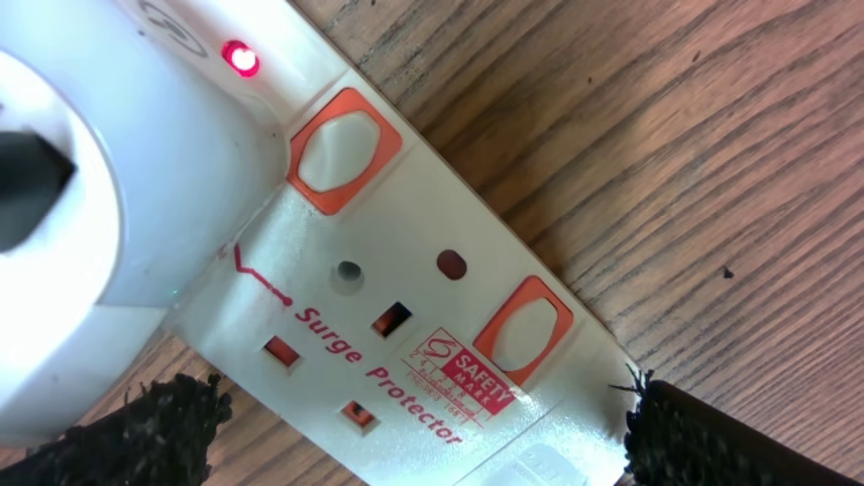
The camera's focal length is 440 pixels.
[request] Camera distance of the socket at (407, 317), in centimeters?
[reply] It's roughly 9.0 cm from the lens.
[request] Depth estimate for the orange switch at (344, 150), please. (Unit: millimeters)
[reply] Depth: 82 mm.
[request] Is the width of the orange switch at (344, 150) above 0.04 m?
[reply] no
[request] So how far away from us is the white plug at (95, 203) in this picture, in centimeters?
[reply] Its depth is about 4.8 cm.
